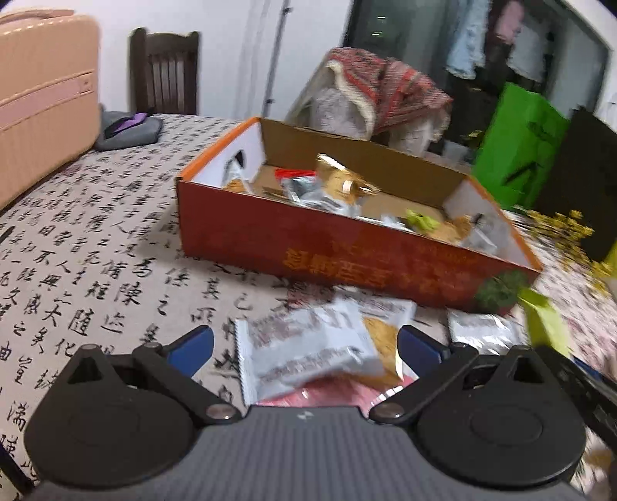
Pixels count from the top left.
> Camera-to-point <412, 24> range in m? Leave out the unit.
1.36
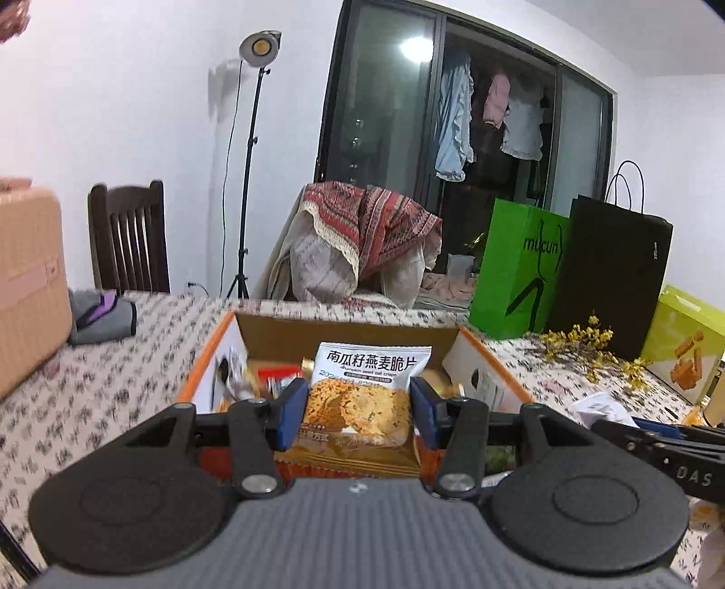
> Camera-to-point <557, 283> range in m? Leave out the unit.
0.66
